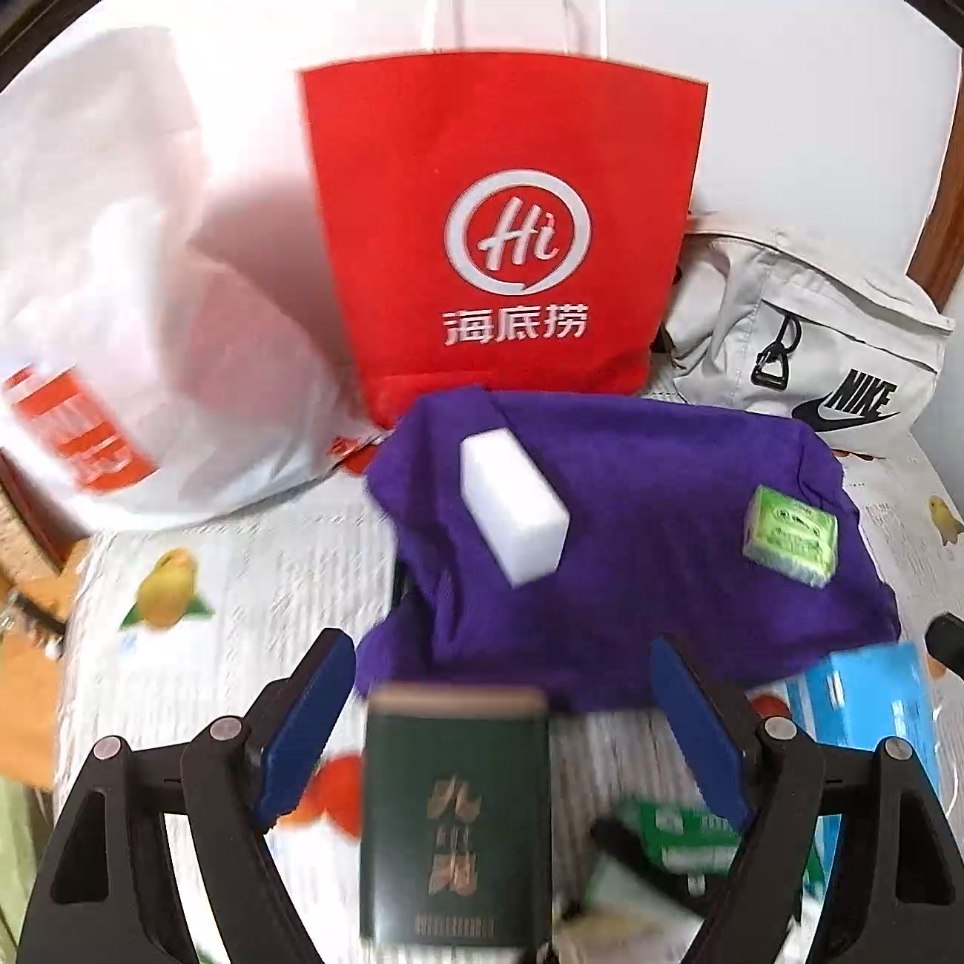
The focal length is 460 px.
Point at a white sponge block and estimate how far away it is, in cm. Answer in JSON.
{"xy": [514, 512], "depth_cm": 23.5}
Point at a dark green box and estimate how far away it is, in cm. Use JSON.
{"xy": [455, 816], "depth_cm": 15.2}
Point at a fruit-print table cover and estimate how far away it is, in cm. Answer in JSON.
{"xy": [244, 593], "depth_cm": 26.5}
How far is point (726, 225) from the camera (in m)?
0.251
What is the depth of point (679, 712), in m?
0.089
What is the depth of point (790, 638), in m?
0.254
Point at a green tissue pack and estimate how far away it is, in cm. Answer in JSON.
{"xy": [790, 536], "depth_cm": 27.2}
